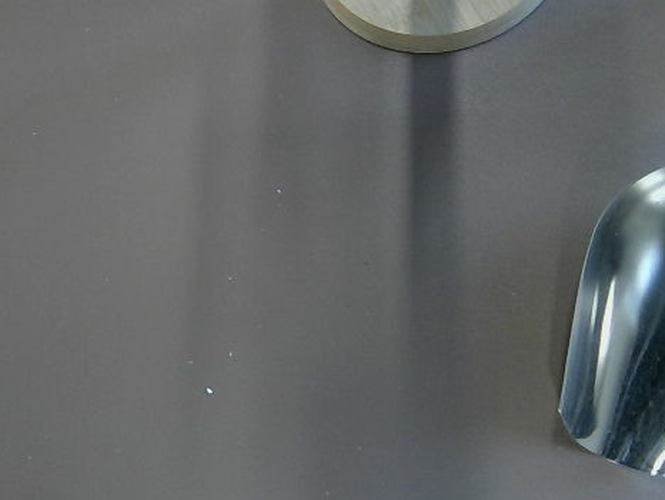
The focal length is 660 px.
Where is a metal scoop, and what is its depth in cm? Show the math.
Pixel: (650, 399)
Endpoints: (650, 175), (650, 473)
Size in the image = 473 - 175 = 298 px
True size ≈ 13.5 cm
Depth = focal length × true size / size in the image = 660 × 13.5 / 298 = 29.9 cm
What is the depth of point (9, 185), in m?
0.424
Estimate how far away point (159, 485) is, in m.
0.366
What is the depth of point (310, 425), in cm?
35.4
